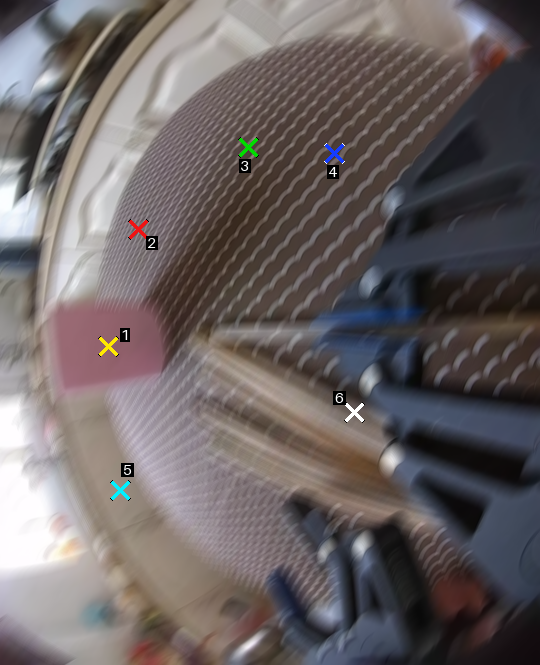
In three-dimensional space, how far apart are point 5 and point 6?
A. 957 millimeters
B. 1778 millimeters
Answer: A
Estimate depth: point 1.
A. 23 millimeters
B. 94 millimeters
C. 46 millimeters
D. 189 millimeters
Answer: D
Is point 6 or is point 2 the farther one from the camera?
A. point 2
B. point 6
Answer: A
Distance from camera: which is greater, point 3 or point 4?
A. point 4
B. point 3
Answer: B
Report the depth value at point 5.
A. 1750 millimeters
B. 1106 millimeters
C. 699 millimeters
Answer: C
